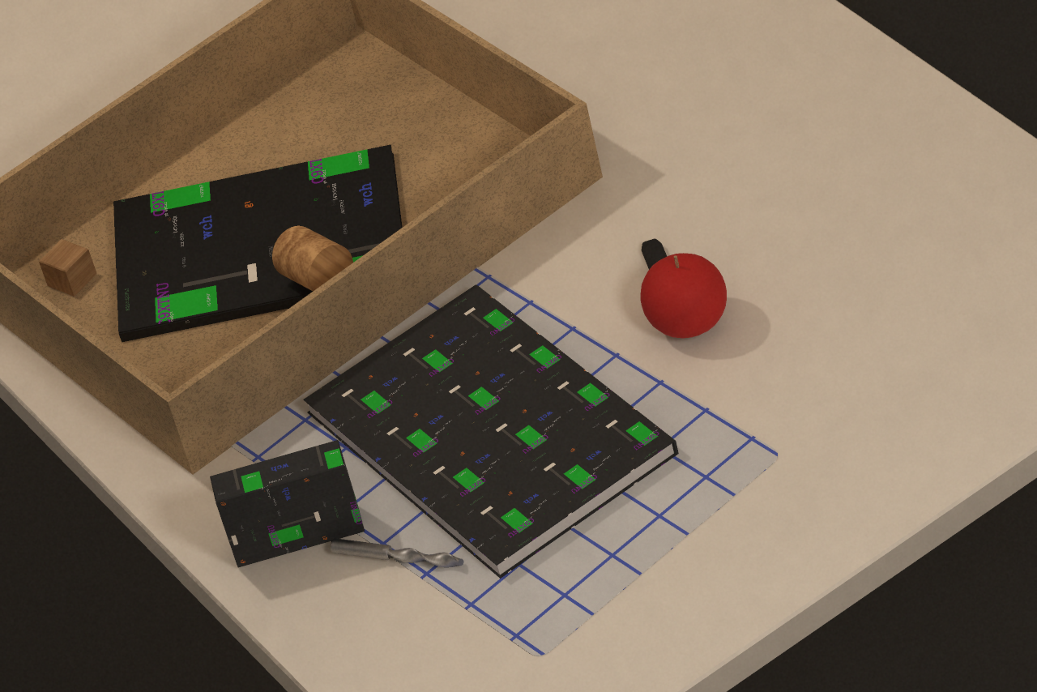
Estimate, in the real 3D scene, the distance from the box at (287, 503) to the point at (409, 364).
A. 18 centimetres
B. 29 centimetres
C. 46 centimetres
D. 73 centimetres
A
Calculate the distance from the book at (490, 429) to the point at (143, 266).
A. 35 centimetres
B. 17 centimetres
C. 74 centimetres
A
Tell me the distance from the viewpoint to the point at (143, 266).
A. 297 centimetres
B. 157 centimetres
A
